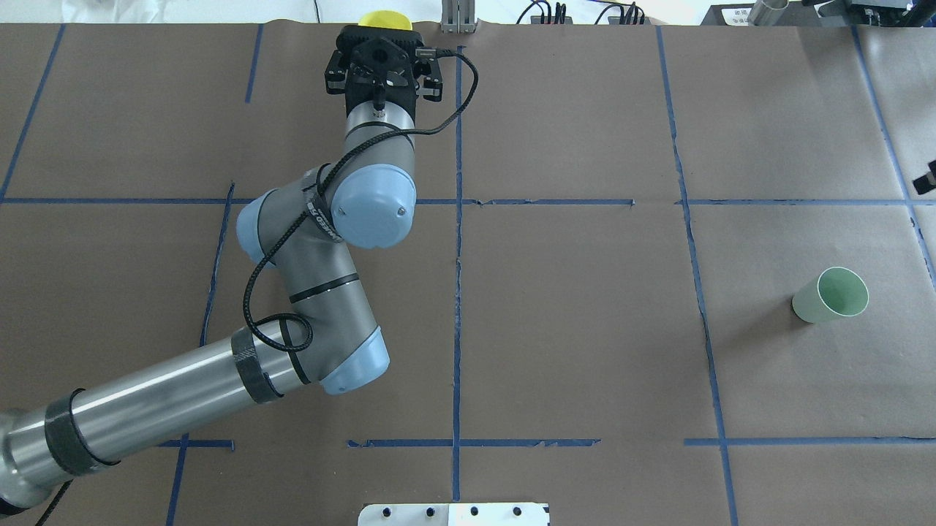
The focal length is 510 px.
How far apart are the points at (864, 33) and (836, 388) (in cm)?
74.0
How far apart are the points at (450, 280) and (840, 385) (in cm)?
62.9
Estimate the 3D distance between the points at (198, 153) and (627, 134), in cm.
78.7
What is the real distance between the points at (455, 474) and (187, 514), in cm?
37.8
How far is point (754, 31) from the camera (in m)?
1.034
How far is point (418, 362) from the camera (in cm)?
79.5
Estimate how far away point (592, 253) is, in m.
0.864
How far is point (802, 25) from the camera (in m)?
1.047
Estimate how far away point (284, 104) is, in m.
0.967
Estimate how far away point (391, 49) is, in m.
0.511
